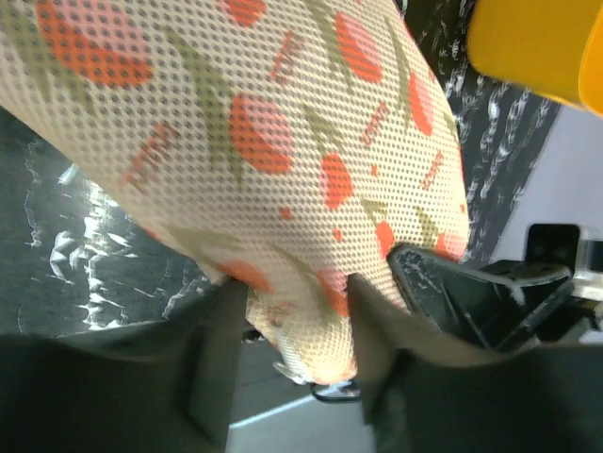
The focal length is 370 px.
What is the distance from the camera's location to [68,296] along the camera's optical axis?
0.842 feet

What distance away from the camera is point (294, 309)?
0.150m

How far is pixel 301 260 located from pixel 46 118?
94mm

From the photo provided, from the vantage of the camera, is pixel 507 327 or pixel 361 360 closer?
pixel 361 360

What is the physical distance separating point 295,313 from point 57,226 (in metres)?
0.179

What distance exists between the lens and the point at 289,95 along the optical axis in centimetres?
13.4

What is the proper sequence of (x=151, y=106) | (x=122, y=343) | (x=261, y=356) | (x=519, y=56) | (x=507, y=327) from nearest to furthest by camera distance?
(x=122, y=343) < (x=151, y=106) < (x=507, y=327) < (x=519, y=56) < (x=261, y=356)

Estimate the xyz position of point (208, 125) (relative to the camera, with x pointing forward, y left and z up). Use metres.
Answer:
(0.115, 0.030, 0.033)

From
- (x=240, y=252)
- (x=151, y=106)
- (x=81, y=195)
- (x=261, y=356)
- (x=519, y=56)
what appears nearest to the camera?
(x=151, y=106)

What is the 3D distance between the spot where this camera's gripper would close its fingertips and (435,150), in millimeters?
104

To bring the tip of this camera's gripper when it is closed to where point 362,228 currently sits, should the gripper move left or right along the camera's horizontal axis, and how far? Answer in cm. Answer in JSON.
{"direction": "right", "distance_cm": 2.9}

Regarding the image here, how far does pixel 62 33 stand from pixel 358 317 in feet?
0.383

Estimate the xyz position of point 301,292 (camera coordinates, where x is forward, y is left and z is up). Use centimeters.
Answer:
(14.9, 0.0, -2.5)

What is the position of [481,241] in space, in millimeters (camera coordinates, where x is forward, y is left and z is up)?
(575, -282, -17)

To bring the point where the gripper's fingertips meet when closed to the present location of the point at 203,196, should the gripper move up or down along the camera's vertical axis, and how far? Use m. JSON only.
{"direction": "up", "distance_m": 0.030}

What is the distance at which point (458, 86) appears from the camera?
1.273 feet

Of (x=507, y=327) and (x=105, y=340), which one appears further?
(x=105, y=340)

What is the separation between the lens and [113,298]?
0.906 feet

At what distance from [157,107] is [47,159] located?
0.153 m

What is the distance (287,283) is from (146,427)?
0.087m

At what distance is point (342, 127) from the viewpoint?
0.505ft

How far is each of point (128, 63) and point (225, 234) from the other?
2.31 inches

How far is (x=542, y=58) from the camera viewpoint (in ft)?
0.978

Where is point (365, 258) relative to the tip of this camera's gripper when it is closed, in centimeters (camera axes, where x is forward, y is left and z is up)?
(2.0, -3.0, 0.6)

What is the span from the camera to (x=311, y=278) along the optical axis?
150 mm

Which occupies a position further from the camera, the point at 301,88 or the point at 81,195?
the point at 81,195

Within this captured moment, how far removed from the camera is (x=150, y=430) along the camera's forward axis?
0.202 feet
